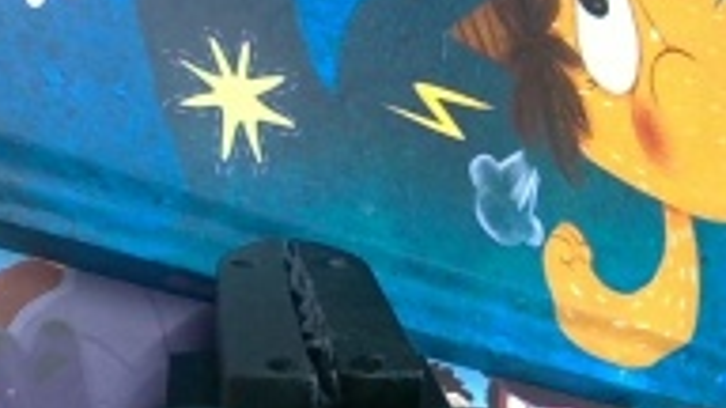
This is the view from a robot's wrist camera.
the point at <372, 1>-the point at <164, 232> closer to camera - The point at <164, 232>
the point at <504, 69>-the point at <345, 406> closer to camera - The point at <345, 406>
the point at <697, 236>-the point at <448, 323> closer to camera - The point at <448, 323>
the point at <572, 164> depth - 15 centimetres
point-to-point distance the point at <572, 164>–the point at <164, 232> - 8 centimetres
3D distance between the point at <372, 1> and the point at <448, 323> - 5 centimetres
